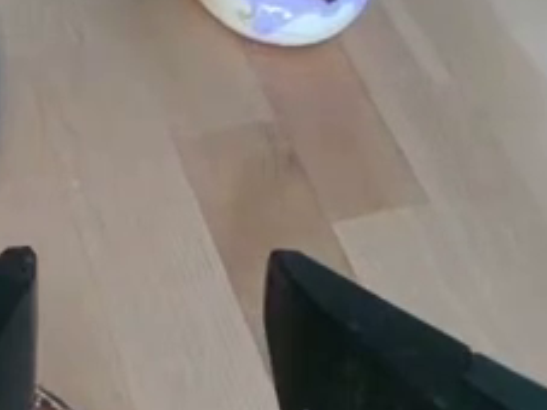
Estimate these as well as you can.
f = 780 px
the surface at (244, 377) observed depth	26 cm
the surface at (280, 51) camera range	34 cm
depth reading for the surface at (63, 83)	29 cm
depth to the surface at (112, 143)	29 cm
depth at the surface at (30, 141)	27 cm
